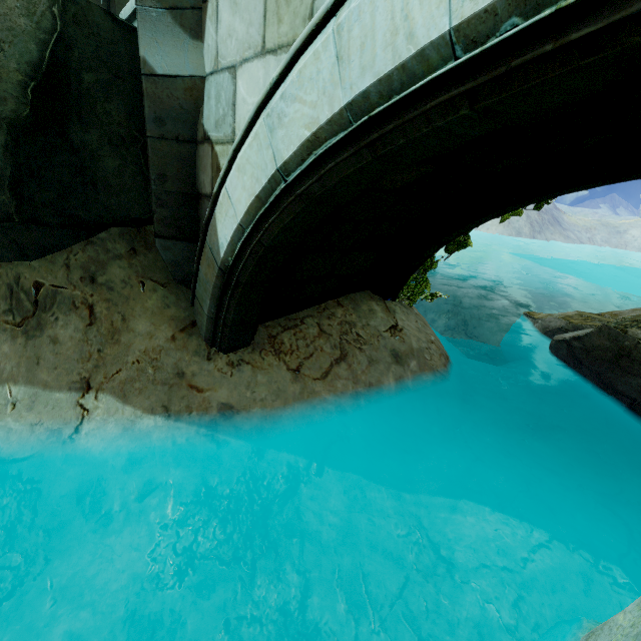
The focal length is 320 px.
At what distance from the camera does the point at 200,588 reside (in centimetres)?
317

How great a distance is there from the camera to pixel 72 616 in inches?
112

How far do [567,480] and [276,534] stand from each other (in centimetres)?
420

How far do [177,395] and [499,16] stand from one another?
456 centimetres

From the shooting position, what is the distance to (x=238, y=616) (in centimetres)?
307

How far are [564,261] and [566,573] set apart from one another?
122ft

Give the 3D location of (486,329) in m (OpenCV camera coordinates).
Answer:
(14.25, 0.73, 27.56)

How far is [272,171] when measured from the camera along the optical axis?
2.66m

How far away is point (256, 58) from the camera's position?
2.77 m

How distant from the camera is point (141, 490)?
11.9ft

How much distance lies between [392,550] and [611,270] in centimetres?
4074

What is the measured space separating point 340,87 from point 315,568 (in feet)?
14.5

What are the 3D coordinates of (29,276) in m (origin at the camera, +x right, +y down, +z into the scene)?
(-3.74, -0.56, 4.12)

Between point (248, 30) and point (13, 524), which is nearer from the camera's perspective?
point (248, 30)

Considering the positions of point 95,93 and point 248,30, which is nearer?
point 248,30

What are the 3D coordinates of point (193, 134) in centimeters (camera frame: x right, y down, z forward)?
(-156, -229, 395)

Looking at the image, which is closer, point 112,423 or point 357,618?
point 357,618

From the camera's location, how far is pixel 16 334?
158 inches

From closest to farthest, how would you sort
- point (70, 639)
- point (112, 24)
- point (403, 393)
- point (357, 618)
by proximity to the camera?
point (70, 639) < point (357, 618) < point (112, 24) < point (403, 393)

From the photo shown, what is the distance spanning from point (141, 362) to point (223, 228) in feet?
7.25

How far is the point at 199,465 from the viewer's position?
3.88 m

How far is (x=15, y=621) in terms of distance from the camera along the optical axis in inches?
108

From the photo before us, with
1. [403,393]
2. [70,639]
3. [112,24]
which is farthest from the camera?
[403,393]
